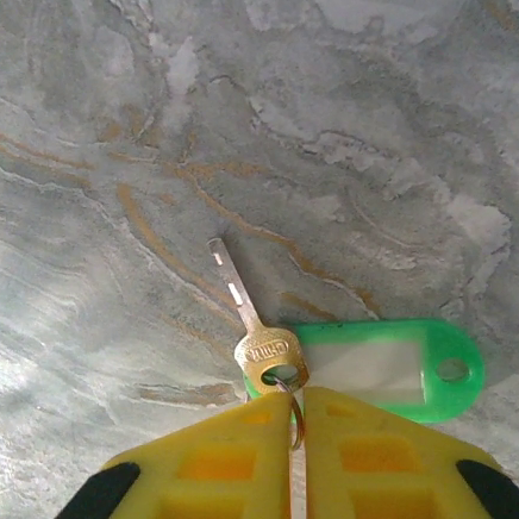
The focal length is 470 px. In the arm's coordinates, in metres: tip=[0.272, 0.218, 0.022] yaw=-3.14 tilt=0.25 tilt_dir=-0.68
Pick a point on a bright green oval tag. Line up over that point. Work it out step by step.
Bright green oval tag: at (393, 363)
Going straight down, the gripper lands at: (305, 388)
Gap right in the image ~ 0.019 m
Gap up in the image ~ 0.008 m
Image right, in the arm's axes = (cos(yaw), sin(yaw)) = (cos(-3.14), sin(-3.14)) = (-1.000, -0.002)
Image up, in the arm's axes = (-sin(yaw), cos(yaw)) = (0.002, -1.000)
Move = gap right * image right + gap up * image up = 0.019 * (-1.000, -0.002) + 0.008 * (0.002, -1.000) = (-0.019, -0.008) m
Goal = tip + move = (0.272, 0.218) + (-0.019, -0.008) = (0.253, 0.210) m
Distance to move = sqrt((-0.019)**2 + (-0.008)**2) = 0.021 m
Already lined up (within 0.02 m)? 0.021 >= 0.02, so no
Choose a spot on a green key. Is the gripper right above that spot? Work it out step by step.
Green key: at (268, 352)
Going straight down, the gripper lands at: (305, 388)
Gap right in the image ~ -0.007 m
Gap up in the image ~ 0.010 m
Image right, in the arm's axes = (cos(yaw), sin(yaw)) = (cos(-3.14), sin(-3.14)) = (-1.000, -0.002)
Image up, in the arm's axes = (-sin(yaw), cos(yaw)) = (0.002, -1.000)
Move = gap right * image right + gap up * image up = -0.007 * (-1.000, -0.002) + 0.010 * (0.002, -1.000) = (0.007, -0.010) m
Goal = tip + move = (0.272, 0.218) + (0.007, -0.010) = (0.279, 0.208) m
Distance to move = sqrt(0.007**2 + (-0.010)**2) = 0.012 m
Lined up (within 0.02 m)? 0.012 < 0.02, so yes
